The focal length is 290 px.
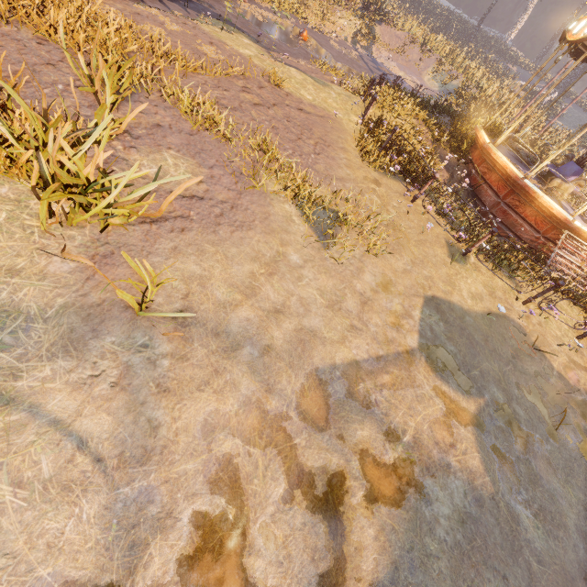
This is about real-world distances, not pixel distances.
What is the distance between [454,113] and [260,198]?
15.3 m

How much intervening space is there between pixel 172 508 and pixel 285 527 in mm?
1085

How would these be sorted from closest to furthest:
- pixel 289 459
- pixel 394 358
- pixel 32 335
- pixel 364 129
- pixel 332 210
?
pixel 32 335 → pixel 289 459 → pixel 394 358 → pixel 332 210 → pixel 364 129

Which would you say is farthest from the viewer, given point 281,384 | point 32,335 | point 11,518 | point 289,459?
point 281,384

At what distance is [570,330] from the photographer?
8.07 meters

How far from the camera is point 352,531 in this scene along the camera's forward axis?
10.1 ft

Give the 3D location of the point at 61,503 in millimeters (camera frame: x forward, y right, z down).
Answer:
(2227, -1757, 1590)

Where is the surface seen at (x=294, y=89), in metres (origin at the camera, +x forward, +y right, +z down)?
(9.24, 0.04, -6.43)

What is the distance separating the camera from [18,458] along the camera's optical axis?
2.26 m

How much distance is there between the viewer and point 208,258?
13.5ft

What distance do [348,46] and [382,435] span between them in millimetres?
24633

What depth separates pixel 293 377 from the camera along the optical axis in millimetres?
3764

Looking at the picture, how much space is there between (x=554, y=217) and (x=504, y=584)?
10816 mm

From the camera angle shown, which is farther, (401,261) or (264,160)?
(401,261)

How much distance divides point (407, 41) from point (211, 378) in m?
31.5

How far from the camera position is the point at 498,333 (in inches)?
253

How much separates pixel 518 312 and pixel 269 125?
25.3 ft

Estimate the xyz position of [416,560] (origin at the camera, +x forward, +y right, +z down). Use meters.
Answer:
(3.18, 1.34, 2.90)

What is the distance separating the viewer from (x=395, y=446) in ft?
12.5

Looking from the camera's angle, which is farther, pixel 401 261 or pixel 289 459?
pixel 401 261

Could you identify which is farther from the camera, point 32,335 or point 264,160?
point 264,160

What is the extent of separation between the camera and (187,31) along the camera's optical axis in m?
8.22

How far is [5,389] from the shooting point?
95.5 inches
